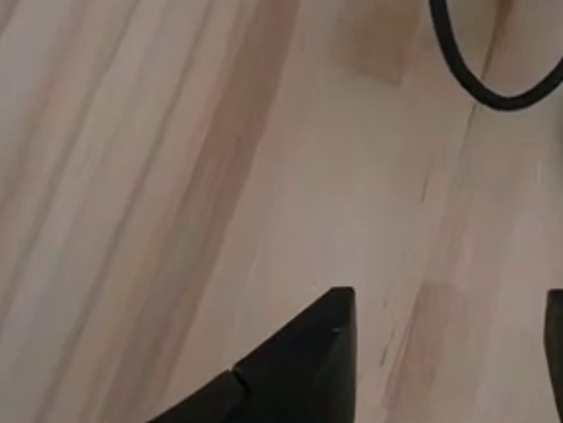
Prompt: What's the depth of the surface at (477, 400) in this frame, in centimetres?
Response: About 34.2 centimetres.

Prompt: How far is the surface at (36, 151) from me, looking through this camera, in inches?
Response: About 14.0 inches.

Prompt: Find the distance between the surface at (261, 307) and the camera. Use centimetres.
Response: About 34.6 centimetres.

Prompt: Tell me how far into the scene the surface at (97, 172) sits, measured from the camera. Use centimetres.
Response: About 35.5 centimetres.

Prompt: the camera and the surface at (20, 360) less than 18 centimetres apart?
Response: No.

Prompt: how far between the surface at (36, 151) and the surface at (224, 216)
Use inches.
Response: About 4.0 inches.

